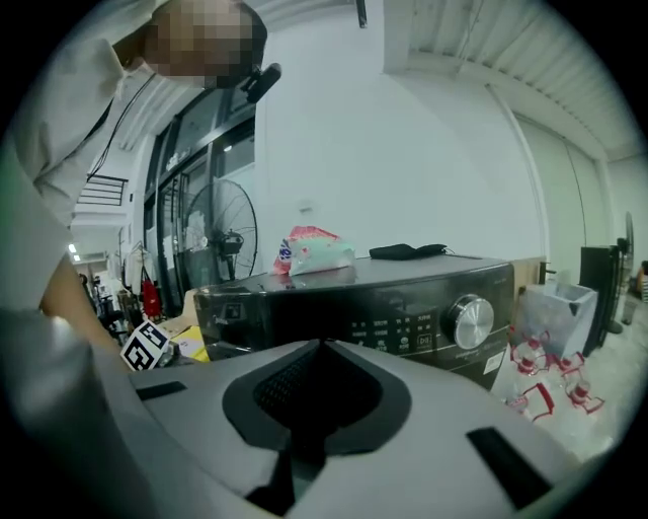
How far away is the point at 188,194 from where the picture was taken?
5.458 ft

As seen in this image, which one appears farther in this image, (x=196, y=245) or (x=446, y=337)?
(x=196, y=245)

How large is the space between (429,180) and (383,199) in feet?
1.110

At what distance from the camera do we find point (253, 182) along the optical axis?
1.418 metres

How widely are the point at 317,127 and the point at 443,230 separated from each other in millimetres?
1123

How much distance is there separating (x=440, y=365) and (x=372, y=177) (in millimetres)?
994

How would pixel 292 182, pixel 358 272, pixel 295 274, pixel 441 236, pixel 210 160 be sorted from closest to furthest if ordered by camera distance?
pixel 358 272, pixel 295 274, pixel 441 236, pixel 292 182, pixel 210 160

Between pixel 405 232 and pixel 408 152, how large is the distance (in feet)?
1.766

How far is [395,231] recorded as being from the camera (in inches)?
34.63

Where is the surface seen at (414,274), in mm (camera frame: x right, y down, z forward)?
(115, 14, 181)

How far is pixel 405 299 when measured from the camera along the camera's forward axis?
15.9cm

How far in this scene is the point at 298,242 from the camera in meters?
0.345

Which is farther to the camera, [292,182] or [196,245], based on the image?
[196,245]

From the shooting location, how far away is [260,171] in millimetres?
1024

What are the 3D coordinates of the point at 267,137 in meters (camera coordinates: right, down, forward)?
(-0.464, -1.012, 0.982)

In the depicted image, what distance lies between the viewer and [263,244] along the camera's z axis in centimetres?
107.9

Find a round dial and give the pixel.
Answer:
(475, 323)

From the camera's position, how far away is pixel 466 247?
78.2 centimetres
